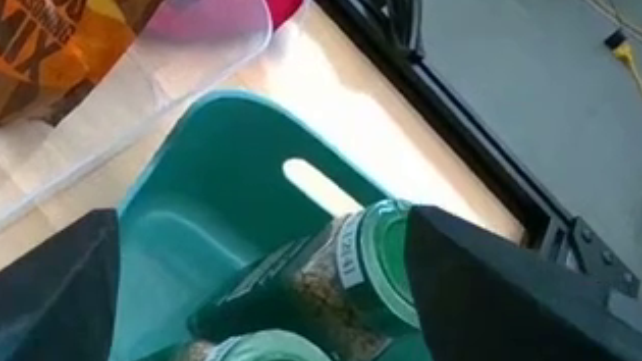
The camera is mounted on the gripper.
Q1. what depth is the teal bin at 208,219 at
A: 8.4 centimetres
B: 16.1 centimetres
C: 30.7 centimetres
A1. C

Q2. what depth is the spot at 581,3 at
A: 292.7 centimetres
B: 476.2 centimetres
A2. A

Q3. what depth is the spot at 630,23 at
A: 198.0 centimetres
B: 314.1 centimetres
A3. B

Q4. what depth is the spot at 365,202 at
A: 96.9 centimetres
B: 181.3 centimetres
C: 27.7 centimetres
D: 51.8 centimetres
A4. C

Q5. what depth is the spot at 1,190 at
A: 25.8 centimetres
B: 47.6 centimetres
A5. A

Q6. what depth is the spot at 565,170 at
A: 228.0 centimetres
B: 114.0 centimetres
C: 455.9 centimetres
A6. A

Q7. Check whether the distance from the camera to the spot at 196,90 is below 80 centimetres.
A: Yes
B: No
A7. A

